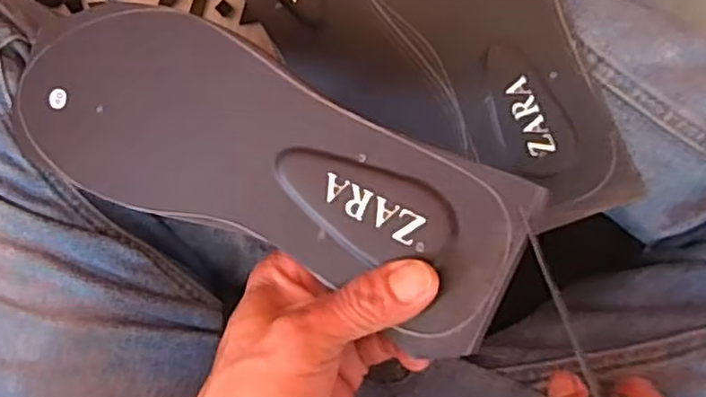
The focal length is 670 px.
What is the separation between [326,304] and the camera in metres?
0.273

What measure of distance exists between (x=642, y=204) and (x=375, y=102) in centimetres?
15.7

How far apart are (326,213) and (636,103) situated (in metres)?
0.198

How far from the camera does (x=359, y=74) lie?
0.418 meters

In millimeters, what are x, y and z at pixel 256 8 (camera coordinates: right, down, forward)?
(-63, -122, 414)

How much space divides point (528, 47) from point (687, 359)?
6.99 inches

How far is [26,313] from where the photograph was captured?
0.363 meters

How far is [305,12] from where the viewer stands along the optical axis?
0.407 metres

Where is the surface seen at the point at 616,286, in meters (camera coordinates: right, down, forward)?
(0.148, 0.049, 0.429)

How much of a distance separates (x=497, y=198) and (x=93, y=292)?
23.1 cm

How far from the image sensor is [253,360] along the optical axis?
10.57 inches

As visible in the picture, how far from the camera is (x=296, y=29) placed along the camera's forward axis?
412 mm

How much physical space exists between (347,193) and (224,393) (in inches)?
3.81

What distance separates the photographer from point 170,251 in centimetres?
40.6

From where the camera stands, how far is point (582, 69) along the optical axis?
0.387m

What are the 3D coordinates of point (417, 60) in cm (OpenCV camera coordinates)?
(3.6, -8.3, 40.6)

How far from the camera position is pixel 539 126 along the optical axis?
1.302 feet

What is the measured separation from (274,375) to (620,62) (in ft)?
0.850

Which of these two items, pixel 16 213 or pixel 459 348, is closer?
pixel 459 348
